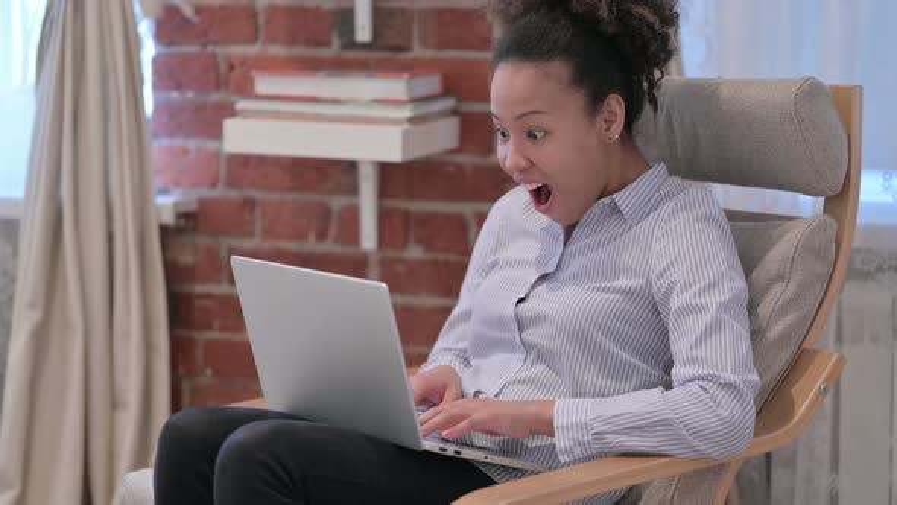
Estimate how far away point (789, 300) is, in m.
3.02
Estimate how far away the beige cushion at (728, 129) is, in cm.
308.3
